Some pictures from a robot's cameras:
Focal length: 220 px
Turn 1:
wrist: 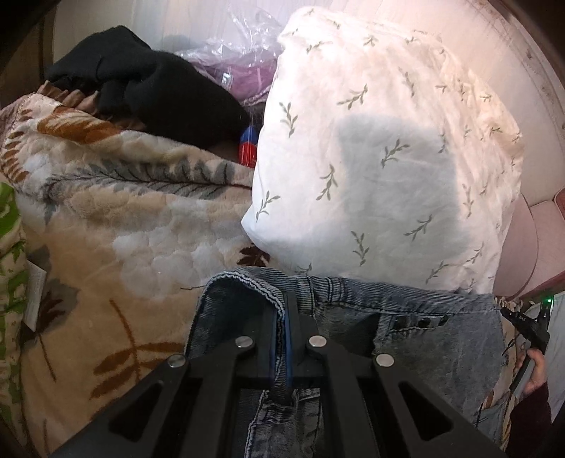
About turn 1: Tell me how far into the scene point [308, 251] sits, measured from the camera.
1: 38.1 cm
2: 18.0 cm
2
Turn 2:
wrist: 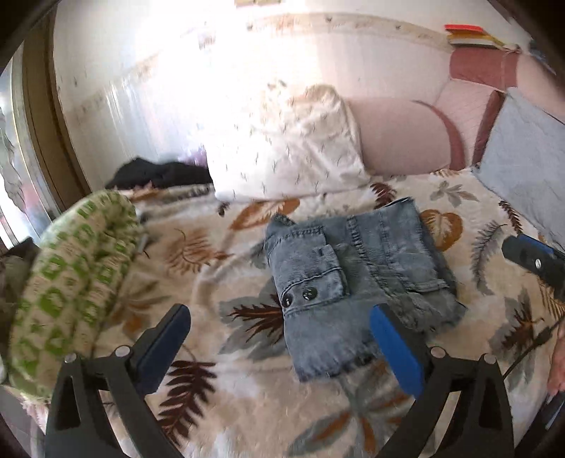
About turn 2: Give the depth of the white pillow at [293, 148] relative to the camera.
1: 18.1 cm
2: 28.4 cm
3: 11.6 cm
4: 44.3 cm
4
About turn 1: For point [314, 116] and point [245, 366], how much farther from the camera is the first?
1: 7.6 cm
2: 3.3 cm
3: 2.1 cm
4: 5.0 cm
1
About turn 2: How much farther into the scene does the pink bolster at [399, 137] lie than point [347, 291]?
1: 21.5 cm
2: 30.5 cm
2
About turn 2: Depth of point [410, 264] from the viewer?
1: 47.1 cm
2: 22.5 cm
2
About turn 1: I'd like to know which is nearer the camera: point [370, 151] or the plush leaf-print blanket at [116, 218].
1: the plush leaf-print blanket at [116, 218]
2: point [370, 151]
2
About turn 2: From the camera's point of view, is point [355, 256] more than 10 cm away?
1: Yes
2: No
1
